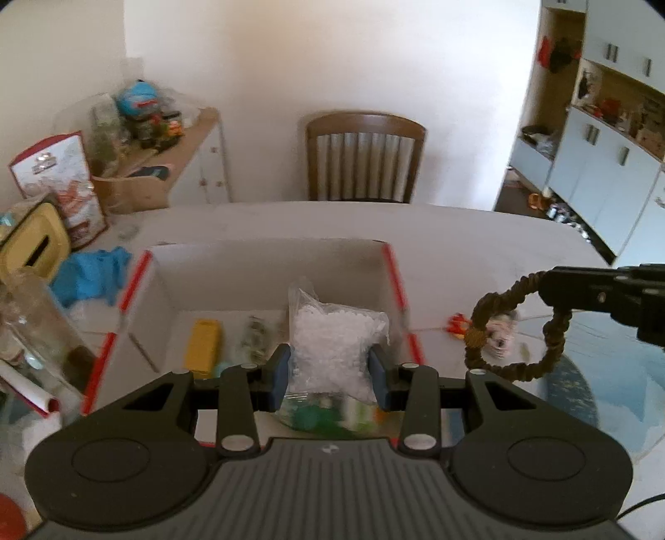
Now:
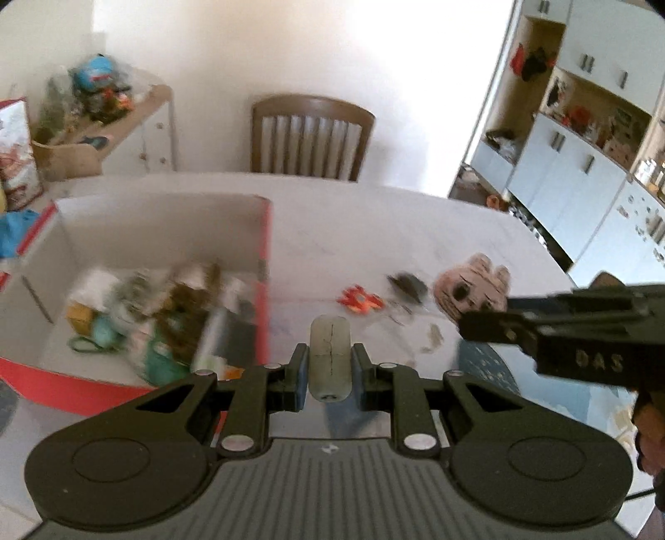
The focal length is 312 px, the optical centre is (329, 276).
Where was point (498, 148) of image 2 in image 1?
[535, 145]
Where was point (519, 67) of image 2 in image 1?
[546, 60]
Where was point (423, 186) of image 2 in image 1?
[474, 193]
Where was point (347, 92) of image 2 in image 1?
[395, 105]
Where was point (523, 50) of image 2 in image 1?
[548, 42]
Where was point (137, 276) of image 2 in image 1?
[253, 320]
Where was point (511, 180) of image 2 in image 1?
[550, 176]
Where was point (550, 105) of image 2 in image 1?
[580, 97]
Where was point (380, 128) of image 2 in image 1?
[430, 138]
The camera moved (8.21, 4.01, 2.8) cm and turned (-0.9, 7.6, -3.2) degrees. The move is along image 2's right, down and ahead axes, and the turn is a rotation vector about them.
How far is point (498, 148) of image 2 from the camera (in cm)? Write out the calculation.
Same point in image 1: (535, 145)
Lens distortion: too large to triangulate
Depth by eye ~ 244.8 cm
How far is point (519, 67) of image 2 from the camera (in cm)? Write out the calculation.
Same point in image 1: (546, 60)
Lens distortion: too large to triangulate
Depth by eye ~ 204.2 cm
